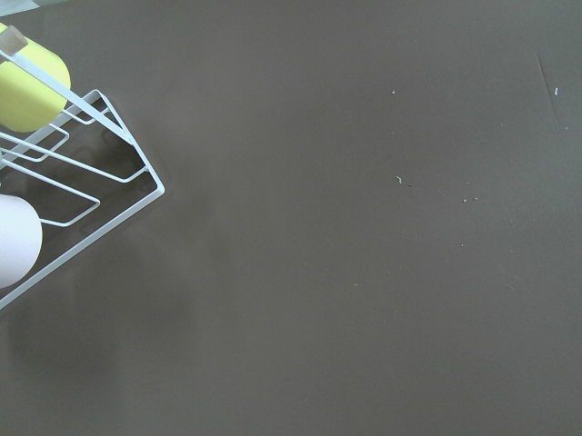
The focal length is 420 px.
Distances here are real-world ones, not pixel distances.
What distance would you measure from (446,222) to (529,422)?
0.178 meters

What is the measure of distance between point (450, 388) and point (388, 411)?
0.183 ft

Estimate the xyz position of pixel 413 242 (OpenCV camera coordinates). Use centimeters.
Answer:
(11.0, 2.0, 38.3)

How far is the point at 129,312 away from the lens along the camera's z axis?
0.403 metres

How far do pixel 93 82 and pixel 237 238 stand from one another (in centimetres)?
23.6

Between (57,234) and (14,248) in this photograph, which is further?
(57,234)

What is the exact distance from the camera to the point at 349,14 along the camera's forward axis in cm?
43.0

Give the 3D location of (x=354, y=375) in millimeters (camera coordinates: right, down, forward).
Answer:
(55, 135, 368)

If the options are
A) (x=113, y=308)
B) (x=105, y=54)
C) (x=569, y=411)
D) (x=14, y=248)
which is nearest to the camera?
(x=14, y=248)

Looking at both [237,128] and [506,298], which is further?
[237,128]

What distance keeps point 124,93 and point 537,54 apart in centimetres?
41.3

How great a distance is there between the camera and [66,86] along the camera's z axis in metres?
0.354

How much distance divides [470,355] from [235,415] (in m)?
0.211

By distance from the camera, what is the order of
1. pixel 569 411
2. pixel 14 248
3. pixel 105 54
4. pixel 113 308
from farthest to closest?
1. pixel 105 54
2. pixel 113 308
3. pixel 569 411
4. pixel 14 248

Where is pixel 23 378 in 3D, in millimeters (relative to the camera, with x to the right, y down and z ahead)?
(-257, 151, 403)

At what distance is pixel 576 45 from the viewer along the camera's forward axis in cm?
39.7

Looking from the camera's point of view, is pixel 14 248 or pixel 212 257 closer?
pixel 14 248

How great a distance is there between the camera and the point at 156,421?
0.381 metres

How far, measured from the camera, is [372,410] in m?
0.362

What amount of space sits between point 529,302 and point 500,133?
154mm

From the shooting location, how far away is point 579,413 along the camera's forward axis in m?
0.342

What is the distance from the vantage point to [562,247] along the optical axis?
367 mm

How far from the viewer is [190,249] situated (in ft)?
1.333
